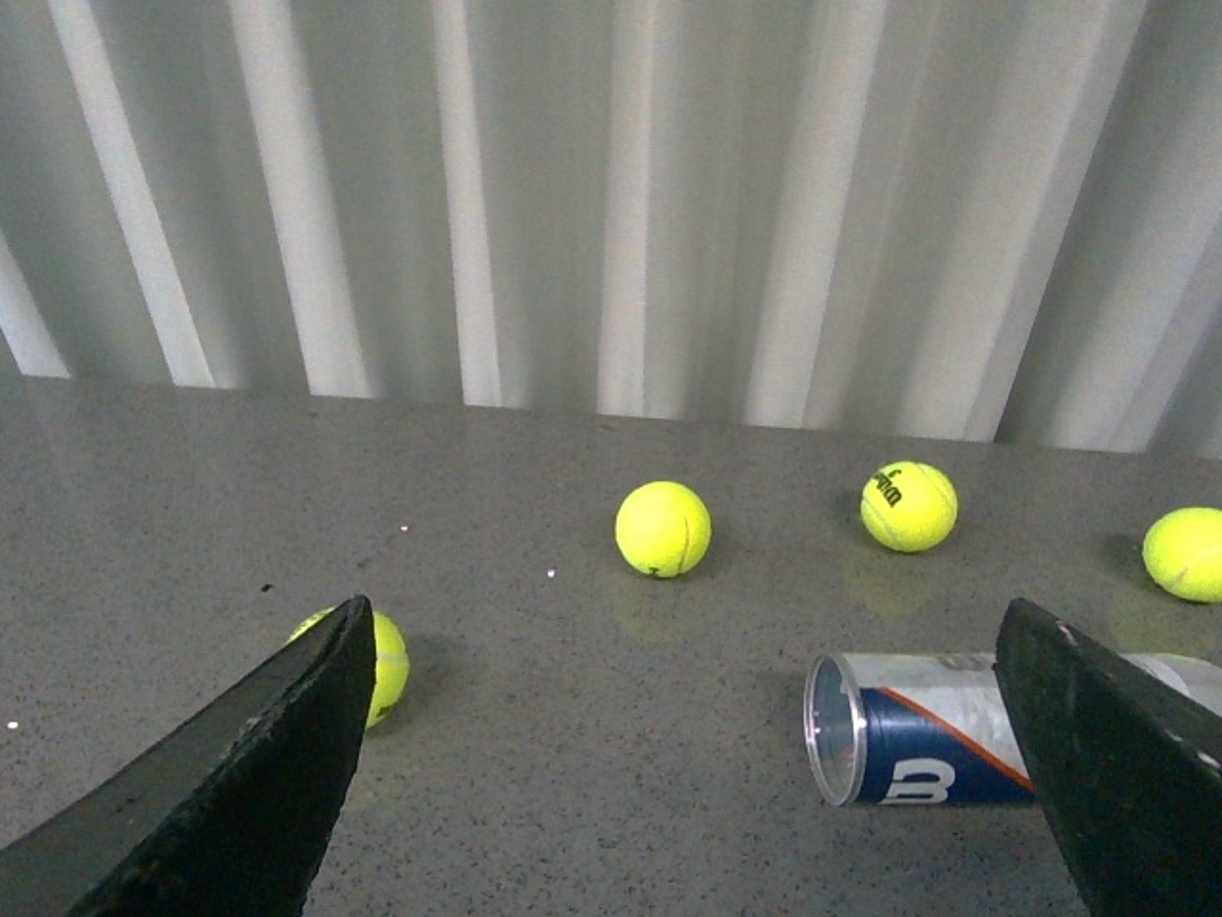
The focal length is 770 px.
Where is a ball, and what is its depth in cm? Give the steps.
Pixel: (663, 524)
Endpoints: (615, 530), (711, 530)
Span in pixels = 711 - 615 = 96 px
True span ≈ 6.7 cm
Distance = focal length · true span / span in pixels = 770 · 6.7 / 96 = 53.7 cm
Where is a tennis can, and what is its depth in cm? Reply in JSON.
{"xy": [905, 730], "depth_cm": 31.9}
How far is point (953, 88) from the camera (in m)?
0.610
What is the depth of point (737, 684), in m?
0.468
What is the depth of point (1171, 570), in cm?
55.4
